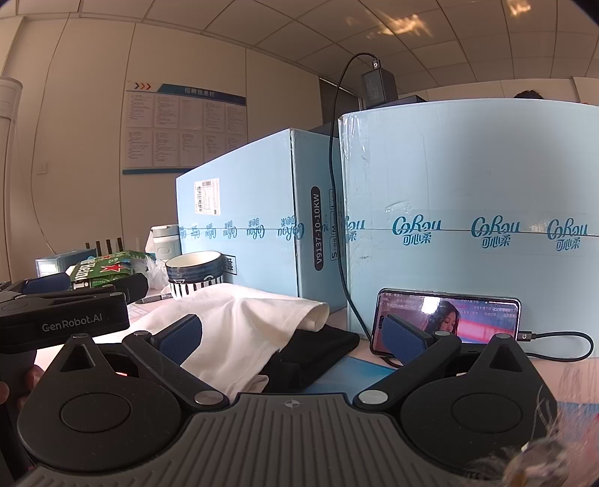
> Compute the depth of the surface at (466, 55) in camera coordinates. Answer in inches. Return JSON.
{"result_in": 85.5}
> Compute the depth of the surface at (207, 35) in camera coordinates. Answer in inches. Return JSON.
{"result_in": 80.4}
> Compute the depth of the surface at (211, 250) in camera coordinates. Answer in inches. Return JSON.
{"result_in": 23.4}
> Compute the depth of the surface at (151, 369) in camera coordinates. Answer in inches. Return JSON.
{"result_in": 2.5}
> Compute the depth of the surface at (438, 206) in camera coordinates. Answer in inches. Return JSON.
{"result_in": 10.2}
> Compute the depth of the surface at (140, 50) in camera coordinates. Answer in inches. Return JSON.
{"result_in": 65.2}
